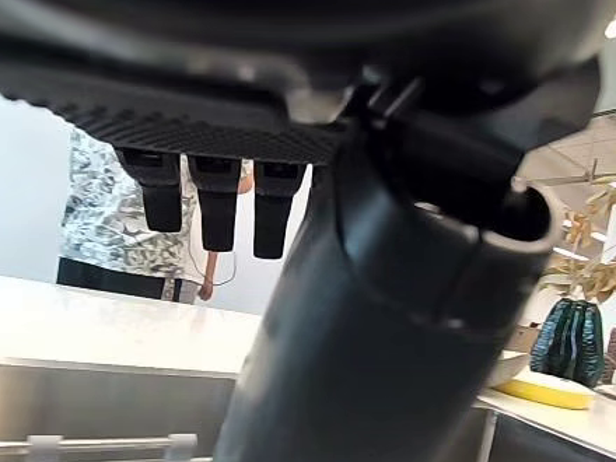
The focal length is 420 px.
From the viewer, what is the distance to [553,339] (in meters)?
0.90

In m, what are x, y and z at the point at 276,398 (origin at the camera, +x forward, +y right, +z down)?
(0.068, -0.005, 0.028)

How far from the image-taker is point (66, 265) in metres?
1.19

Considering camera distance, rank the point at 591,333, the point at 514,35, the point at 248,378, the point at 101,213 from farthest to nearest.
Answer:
the point at 101,213 → the point at 591,333 → the point at 248,378 → the point at 514,35

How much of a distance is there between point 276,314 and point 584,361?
101.5cm

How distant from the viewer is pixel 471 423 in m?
0.54

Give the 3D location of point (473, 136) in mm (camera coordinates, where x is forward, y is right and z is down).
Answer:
(59, 22, -12)

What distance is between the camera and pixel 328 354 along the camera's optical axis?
60mm

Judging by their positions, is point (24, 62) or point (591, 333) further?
point (591, 333)

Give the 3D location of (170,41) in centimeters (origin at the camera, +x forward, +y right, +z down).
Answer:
(4.7, -1.5, -2.1)

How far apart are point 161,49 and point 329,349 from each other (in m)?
0.04

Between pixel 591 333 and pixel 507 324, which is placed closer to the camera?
pixel 507 324

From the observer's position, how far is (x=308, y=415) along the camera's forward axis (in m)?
0.06

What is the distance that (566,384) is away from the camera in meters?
0.80

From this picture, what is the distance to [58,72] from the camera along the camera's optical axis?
5.2cm

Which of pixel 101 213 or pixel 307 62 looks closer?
pixel 307 62

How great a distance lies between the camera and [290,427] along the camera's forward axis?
0.217 feet

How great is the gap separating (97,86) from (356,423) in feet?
0.19

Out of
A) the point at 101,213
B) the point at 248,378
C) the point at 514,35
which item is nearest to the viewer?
the point at 514,35

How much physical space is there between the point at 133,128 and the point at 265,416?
0.05 meters

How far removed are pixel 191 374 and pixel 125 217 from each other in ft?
2.94

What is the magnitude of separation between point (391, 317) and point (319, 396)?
18 mm

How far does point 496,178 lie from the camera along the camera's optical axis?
0.06 metres
